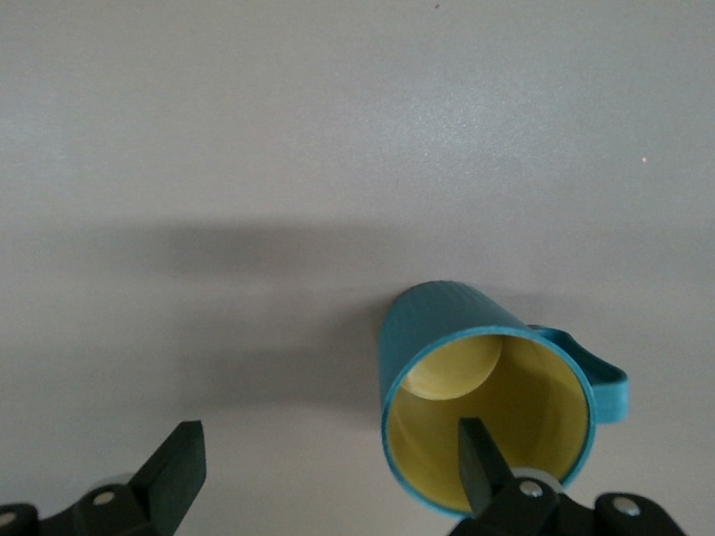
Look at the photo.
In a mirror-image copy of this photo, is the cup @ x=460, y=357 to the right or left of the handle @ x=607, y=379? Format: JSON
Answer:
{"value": "right"}
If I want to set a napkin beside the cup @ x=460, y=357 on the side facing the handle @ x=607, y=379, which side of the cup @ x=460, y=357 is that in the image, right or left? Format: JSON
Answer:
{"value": "right"}
